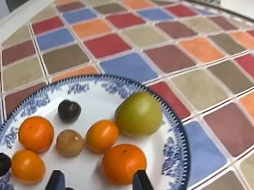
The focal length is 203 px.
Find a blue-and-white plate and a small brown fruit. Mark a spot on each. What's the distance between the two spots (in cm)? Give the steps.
Blue-and-white plate: pixel (177, 151), depth ≈ 19.5 cm
Small brown fruit: pixel (69, 143), depth ≈ 19.9 cm
Offset in the image plane ≈ 11.0 cm
Depth offset = 19.9 - 19.5 = 0.4 cm
Total distance = sqrt(offset in the image plane^2 + depth offset^2) = sqrt(11.0^2 + 0.4^2) = 11.0 cm
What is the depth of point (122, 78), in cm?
25.9
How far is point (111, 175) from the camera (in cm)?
17.6
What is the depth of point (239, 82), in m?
0.261
